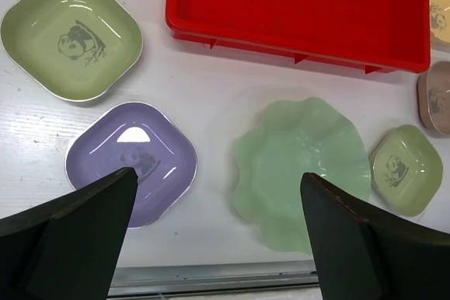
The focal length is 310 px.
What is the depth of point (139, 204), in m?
0.42
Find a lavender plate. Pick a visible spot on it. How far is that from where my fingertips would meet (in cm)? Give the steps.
Where the fingertips would meet: pixel (216, 176), depth: about 14.9 cm
Lavender plate: pixel (133, 135), depth: about 41.9 cm
Forward = object depth - fingertip depth = 41.9 - 14.9 = 27.0 cm
Right of the fingertips: about -12.6 cm
Down from the fingertips: about -2.5 cm
Total distance = sqrt(forward^2 + right^2 + down^2) = sqrt(27.0^2 + (-12.6)^2 + (-2.5)^2) = 29.9 cm
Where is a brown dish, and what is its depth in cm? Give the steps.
Position in the image: (448, 88)
Opposite edges: (448, 61), (448, 134)
Size in pixels = 134 - 61 = 73 px
Physical size: about 14.4 cm
Distance from the camera = focal length * physical size / size in pixels = 310 * 14.4 / 73 = 61.2 cm
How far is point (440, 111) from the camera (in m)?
0.61
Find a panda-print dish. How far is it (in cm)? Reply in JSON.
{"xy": [68, 33], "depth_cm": 40.2}
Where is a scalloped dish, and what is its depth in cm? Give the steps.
Position in the image: (297, 139)
Opposite edges: (248, 219), (350, 122)
Size in pixels = sqrt((350 - 248)^2 + (219 - 122)^2) = 141 px
Physical size: about 21.6 cm
Distance from the camera = focal length * physical size / size in pixels = 310 * 21.6 / 141 = 47.5 cm
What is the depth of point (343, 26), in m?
0.54
